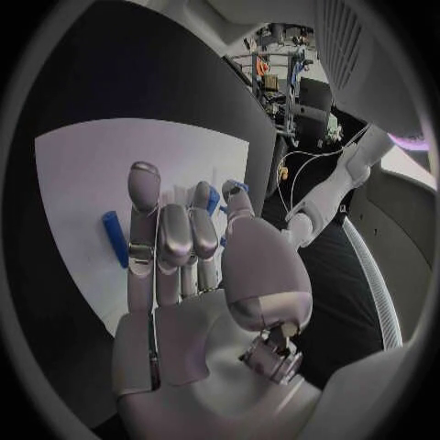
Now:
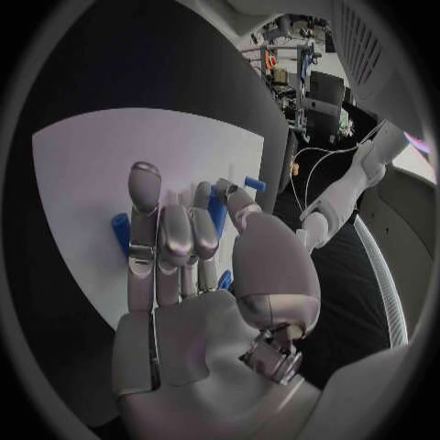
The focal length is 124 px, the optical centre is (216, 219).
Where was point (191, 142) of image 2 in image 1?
[178, 149]
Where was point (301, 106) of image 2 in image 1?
[290, 112]
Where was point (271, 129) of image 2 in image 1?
[256, 134]
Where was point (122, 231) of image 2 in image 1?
[112, 229]
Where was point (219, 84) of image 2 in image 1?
[206, 94]
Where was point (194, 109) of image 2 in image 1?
[182, 118]
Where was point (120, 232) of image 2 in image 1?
[111, 230]
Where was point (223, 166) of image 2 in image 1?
[208, 170]
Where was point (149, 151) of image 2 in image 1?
[140, 157]
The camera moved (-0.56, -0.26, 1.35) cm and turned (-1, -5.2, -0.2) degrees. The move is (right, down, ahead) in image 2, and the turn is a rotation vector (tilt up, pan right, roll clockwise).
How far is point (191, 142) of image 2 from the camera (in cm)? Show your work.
In image 1: (178, 149)
Lens distortion: too large to triangulate
Estimated depth ≈ 12.9 cm
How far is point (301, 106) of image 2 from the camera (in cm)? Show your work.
In image 1: (290, 112)
Lens distortion: too large to triangulate
Estimated depth ≈ 81.0 cm
